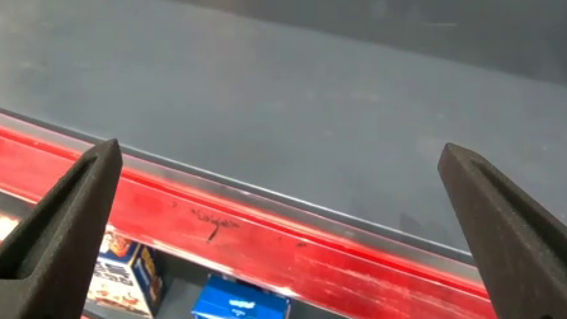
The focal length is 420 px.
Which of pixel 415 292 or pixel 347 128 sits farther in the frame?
pixel 347 128

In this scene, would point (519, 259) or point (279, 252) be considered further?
point (279, 252)

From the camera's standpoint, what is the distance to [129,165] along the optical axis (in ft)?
0.68

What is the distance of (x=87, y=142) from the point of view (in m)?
0.21

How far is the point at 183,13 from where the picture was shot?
29.9 centimetres

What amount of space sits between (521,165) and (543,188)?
0.051 ft

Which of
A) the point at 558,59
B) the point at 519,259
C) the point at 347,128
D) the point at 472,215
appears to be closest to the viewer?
the point at 519,259

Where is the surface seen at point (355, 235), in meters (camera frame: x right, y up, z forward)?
(0.032, -0.035, 0.191)

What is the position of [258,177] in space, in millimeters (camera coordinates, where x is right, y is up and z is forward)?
(-13, -9, 206)

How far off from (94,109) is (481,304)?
0.709ft

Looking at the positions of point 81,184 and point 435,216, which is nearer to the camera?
point 81,184

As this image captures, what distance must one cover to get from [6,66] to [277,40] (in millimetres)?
174

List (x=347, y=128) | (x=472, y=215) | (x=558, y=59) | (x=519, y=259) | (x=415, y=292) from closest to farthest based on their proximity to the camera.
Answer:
(x=519, y=259)
(x=472, y=215)
(x=415, y=292)
(x=347, y=128)
(x=558, y=59)

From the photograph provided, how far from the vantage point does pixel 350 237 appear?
192mm

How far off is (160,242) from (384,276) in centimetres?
11.5

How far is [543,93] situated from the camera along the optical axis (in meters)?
0.26

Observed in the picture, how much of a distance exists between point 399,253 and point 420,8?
0.697ft

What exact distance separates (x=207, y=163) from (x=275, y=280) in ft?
0.22

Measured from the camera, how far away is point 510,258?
9.3 cm

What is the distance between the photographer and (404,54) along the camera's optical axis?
282 millimetres

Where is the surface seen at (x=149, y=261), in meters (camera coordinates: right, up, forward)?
(-0.165, -0.125, 0.498)

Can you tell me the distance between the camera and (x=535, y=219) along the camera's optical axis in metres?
0.09

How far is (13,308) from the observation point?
0.214 ft
